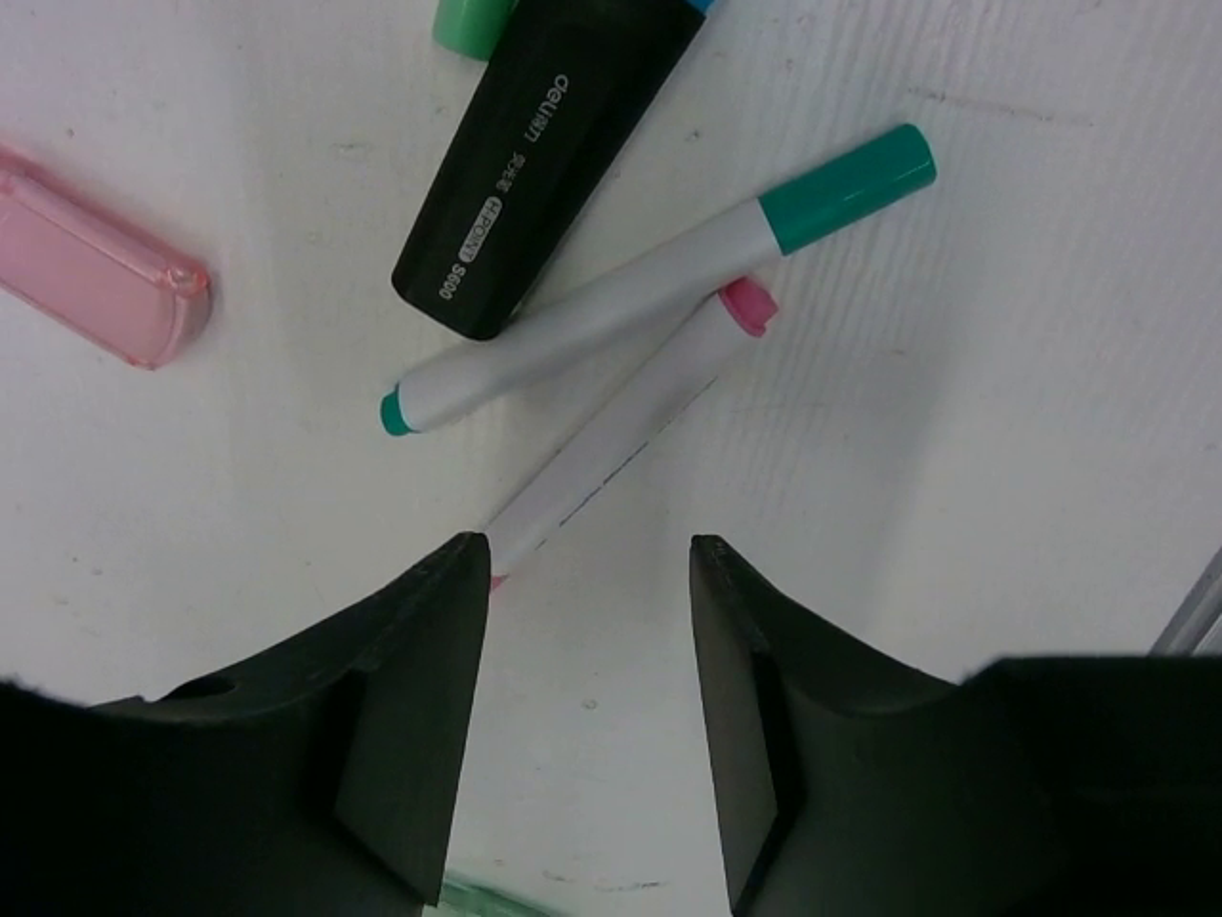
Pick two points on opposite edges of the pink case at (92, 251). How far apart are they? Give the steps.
Real size ≈ 2.6 cm
Opposite edges: (52, 318), (116, 212)
Apparent size = √((116 - 52)² + (318 - 212)²) = 124 px
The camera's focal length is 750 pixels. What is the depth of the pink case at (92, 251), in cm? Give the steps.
Depth = focal length · real size / apparent size = 750 · 2.6 / 124 = 15.7 cm
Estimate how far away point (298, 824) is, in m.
0.06
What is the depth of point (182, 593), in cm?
20.8
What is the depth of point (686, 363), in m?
0.16
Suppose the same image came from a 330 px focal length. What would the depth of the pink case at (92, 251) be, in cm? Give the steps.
Depth = focal length · real size / apparent size = 330 · 2.6 / 124 = 6.9 cm
